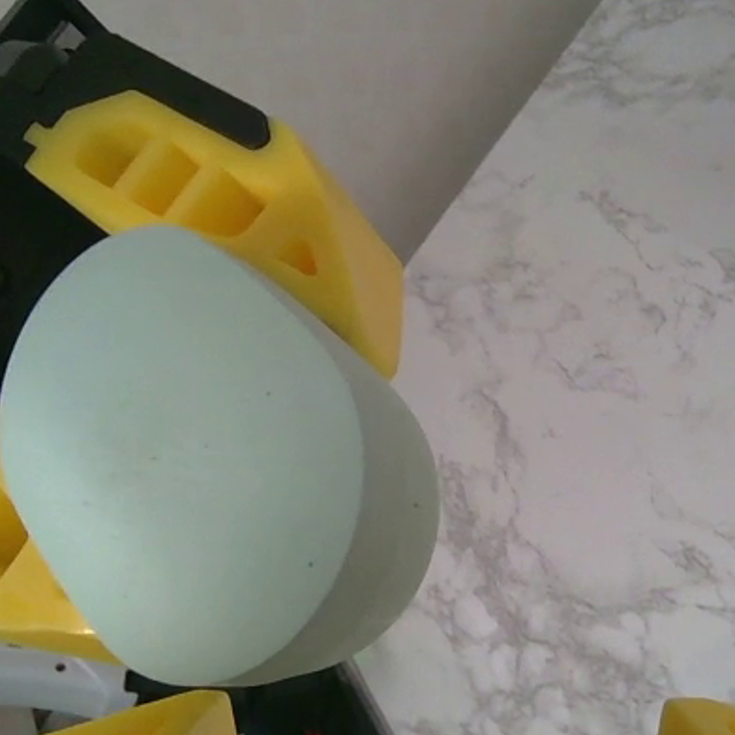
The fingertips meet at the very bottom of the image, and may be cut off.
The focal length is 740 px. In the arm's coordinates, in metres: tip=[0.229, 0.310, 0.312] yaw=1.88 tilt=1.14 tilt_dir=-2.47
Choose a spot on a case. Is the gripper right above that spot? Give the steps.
Case: at (199, 460)
Where the gripper would land: (453, 719)
Gap right in the picture ≈ 0.004 m
Gap up in the picture ≈ 0.018 m
Picture right, in the arm's axes = (cos(yaw), sin(yaw)) = (cos(1.88), sin(1.88)) = (-0.304, 0.953)
Picture up, in the arm's axes = (-sin(yaw), cos(yaw)) = (-0.953, -0.304)
Move = gap right * picture right + gap up * picture up = 0.004 * (-0.304, 0.953) + 0.018 * (-0.953, -0.304) = (-0.018, -0.002) m
New position = tip + move = (0.229, 0.310) + (-0.018, -0.002) = (0.211, 0.308) m
Length of the move = sqrt((-0.018)^2 + (-0.002)^2) = 0.018 m
Lined up (within 0.02 m)? 0.018 < 0.02, so yes
